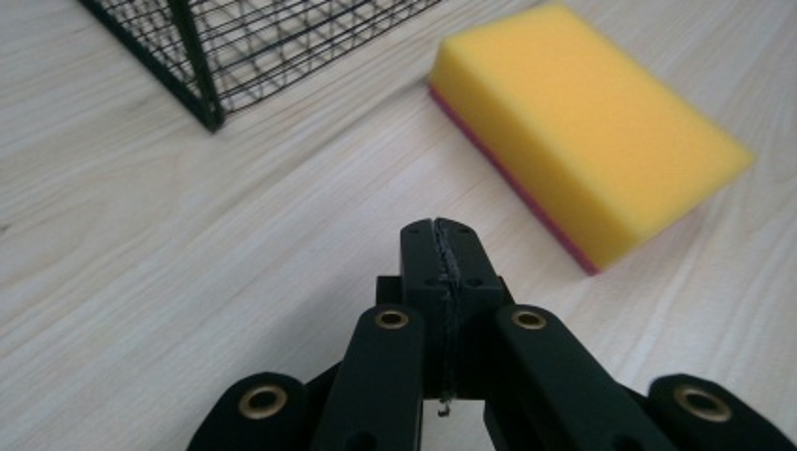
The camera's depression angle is 61°.
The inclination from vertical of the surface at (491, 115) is 3°.
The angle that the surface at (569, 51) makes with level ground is 1°.
